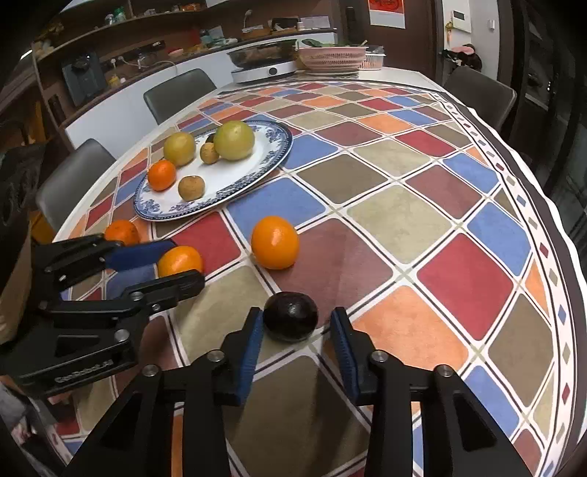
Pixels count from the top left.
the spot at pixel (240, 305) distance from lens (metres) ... 0.140
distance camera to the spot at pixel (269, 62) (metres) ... 0.561
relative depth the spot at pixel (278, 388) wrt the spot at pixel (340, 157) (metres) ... -0.121
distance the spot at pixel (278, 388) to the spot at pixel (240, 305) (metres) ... 0.058
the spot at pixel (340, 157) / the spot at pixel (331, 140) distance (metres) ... 0.045
